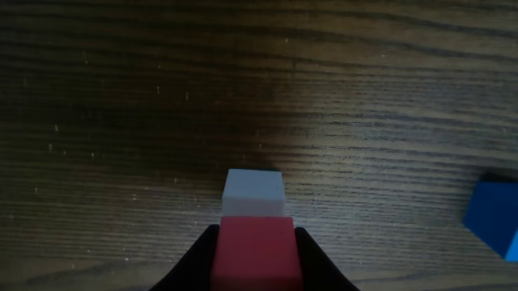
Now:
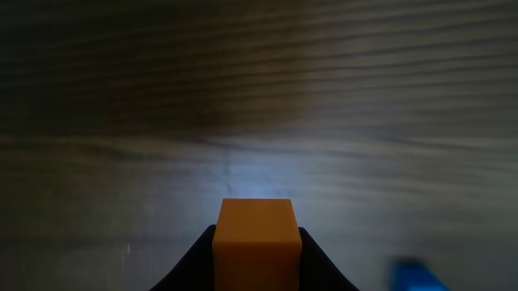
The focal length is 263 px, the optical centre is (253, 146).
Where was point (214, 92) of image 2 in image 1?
out of view
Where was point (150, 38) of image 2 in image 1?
out of view
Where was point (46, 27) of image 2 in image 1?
out of view
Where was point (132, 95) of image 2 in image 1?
out of view
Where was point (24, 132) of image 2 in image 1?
out of view
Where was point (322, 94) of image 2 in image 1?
out of view
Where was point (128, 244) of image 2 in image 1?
[59, 122]
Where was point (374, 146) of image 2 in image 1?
out of view
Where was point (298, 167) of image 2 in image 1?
out of view
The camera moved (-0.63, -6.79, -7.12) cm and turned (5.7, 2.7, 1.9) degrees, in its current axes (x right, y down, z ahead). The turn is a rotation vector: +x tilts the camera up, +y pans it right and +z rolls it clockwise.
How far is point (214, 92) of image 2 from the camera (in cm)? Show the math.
Same point in image 1: out of view, so can't triangulate
Depth ~ 16.8 cm
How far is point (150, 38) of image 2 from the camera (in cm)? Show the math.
Same point in image 1: out of view, so can't triangulate
Depth ~ 15.9 cm
